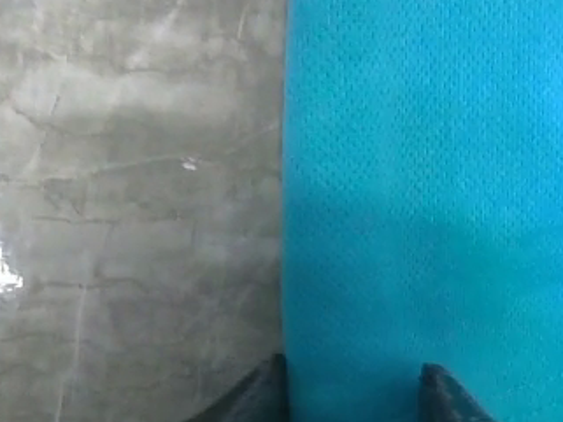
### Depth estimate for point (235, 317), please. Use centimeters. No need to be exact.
Somewhere near 15 cm.

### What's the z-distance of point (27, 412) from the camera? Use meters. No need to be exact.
0.14 m from the camera.

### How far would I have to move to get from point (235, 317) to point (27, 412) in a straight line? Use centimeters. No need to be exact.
I'd say 4 cm.

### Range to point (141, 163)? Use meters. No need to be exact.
Somewhere near 0.14 m.

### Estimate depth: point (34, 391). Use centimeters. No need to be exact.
Maybe 14 cm.

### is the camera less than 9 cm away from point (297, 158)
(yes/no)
No.

